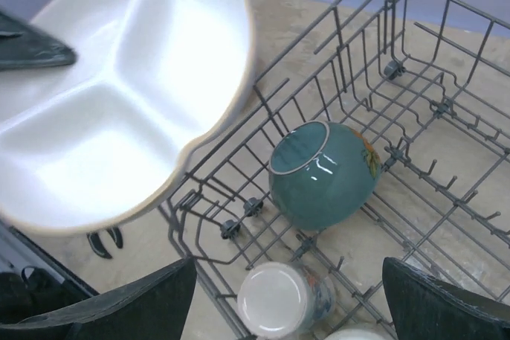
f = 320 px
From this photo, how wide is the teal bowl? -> Close to 136 millimetres.
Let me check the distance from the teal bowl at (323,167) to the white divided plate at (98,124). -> Around 228 millimetres.
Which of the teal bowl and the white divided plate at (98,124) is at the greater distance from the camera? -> Probably the teal bowl.
